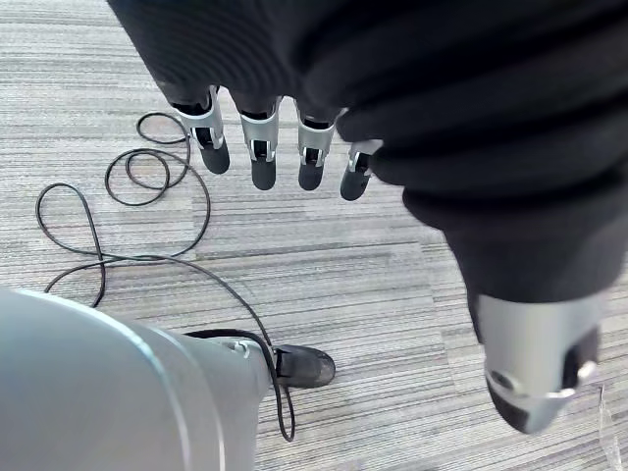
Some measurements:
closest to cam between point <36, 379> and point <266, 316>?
Point <36, 379>.
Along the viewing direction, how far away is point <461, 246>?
8.2 centimetres.
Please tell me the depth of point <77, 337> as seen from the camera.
11.8 centimetres.
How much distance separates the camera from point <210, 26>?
6.5 centimetres.
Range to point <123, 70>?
64.6 centimetres.
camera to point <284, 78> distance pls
7.4 centimetres.
